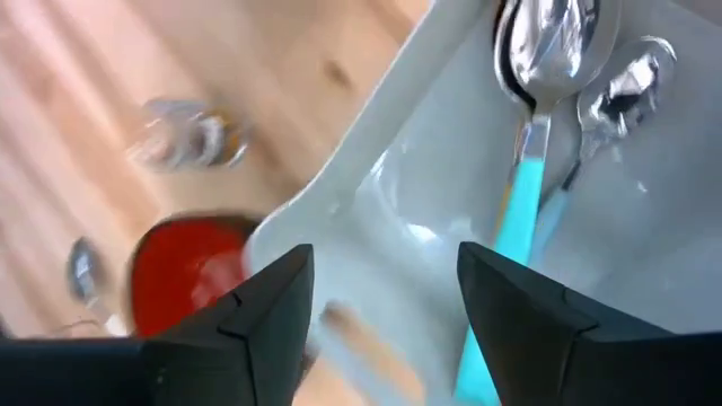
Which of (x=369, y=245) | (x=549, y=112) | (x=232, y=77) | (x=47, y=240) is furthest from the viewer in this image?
(x=47, y=240)

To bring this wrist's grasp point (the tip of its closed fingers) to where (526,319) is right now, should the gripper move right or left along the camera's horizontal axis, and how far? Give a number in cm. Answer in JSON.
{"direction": "right", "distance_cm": 2.2}

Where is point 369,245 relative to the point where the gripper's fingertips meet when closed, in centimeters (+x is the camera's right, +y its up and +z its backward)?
(-0.4, -0.7, -10.5)

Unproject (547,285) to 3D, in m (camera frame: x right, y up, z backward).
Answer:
(0.039, -0.017, -0.075)

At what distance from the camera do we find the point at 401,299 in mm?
201

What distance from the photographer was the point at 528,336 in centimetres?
7.1

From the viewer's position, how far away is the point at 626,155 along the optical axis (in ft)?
0.536

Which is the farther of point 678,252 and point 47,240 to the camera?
point 47,240

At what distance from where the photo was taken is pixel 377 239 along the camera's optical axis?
213 millimetres

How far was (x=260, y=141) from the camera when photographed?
0.236 metres

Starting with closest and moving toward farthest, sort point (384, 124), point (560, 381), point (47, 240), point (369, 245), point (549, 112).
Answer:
1. point (560, 381)
2. point (549, 112)
3. point (384, 124)
4. point (369, 245)
5. point (47, 240)

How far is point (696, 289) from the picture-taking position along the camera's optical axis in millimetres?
156

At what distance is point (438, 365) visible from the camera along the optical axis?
0.585ft

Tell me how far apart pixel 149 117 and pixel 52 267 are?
197 millimetres

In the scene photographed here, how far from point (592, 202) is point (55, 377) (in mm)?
195

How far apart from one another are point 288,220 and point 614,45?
157 millimetres

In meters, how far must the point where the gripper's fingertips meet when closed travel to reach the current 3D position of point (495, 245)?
0.082

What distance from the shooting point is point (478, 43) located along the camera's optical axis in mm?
177

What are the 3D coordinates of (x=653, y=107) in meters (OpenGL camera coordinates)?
(0.125, 0.040, -0.154)

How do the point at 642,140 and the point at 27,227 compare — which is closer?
the point at 642,140

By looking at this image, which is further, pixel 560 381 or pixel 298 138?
pixel 298 138

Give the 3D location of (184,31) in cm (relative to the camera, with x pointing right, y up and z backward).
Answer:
(-11.7, 11.4, -24.4)

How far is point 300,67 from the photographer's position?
217 millimetres

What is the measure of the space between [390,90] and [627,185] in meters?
0.115

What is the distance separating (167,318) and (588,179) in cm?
23.9

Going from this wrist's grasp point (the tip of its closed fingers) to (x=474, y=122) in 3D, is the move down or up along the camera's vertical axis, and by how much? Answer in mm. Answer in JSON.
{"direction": "up", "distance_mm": 58}

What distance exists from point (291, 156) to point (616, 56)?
0.559 feet
